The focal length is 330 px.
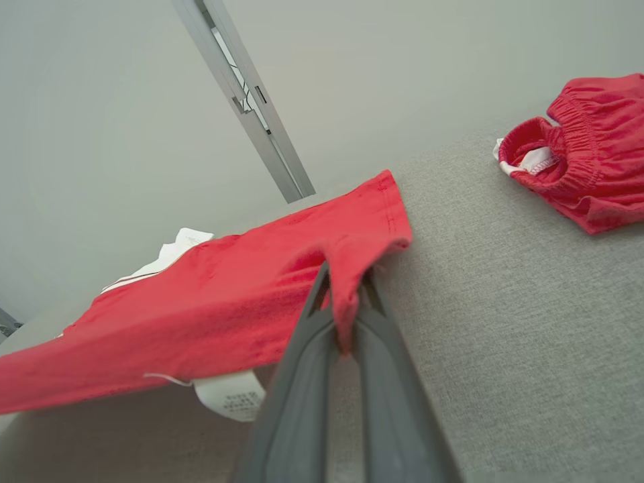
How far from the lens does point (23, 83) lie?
0.651 meters

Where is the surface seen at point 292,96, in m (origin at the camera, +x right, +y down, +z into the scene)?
(-0.058, -0.295, 0.668)

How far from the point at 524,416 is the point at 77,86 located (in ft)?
2.854

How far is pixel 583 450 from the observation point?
0.428ft

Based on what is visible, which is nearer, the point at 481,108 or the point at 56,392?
the point at 56,392

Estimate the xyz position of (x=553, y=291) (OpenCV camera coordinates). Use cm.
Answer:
(13.5, 2.9, 18.6)

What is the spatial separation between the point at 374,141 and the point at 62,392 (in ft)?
2.230

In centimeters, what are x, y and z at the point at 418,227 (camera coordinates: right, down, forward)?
(8.3, -1.2, 28.2)

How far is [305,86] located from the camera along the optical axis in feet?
2.152

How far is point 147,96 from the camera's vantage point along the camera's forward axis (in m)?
0.672

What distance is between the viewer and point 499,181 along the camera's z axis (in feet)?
0.947

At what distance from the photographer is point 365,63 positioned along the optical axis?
63.0 centimetres

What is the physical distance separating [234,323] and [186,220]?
78.1cm

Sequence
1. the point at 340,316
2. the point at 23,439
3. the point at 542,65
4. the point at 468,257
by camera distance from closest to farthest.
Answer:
the point at 340,316
the point at 468,257
the point at 23,439
the point at 542,65

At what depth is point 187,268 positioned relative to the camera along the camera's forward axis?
0.376 meters

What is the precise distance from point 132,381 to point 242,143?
0.667 meters

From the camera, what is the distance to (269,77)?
65.1 cm

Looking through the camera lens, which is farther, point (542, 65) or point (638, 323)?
point (542, 65)

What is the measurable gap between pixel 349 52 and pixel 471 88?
0.834 ft

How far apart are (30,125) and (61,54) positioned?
180mm

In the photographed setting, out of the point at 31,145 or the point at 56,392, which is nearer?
the point at 56,392

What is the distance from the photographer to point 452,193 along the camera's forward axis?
0.303m

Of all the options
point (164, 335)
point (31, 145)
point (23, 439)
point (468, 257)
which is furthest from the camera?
point (31, 145)
